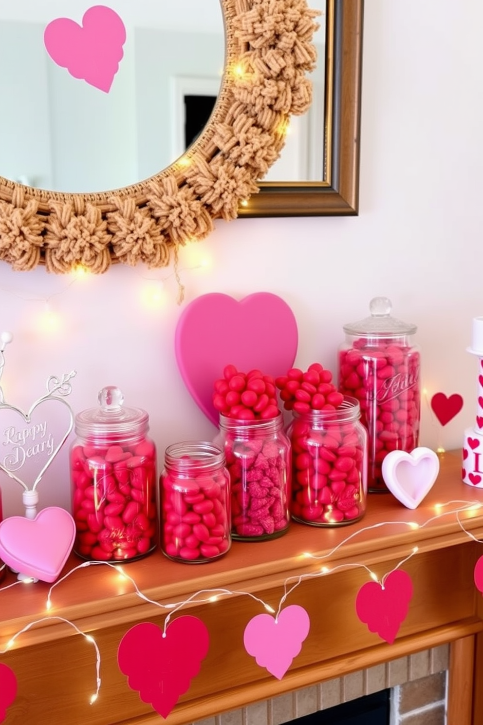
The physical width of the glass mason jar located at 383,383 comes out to ten centimetres.
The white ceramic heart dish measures seven centimetres across.
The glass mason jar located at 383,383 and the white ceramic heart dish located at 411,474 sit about twelve centimetres from each other.
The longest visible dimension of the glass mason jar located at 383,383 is twenty-five centimetres.
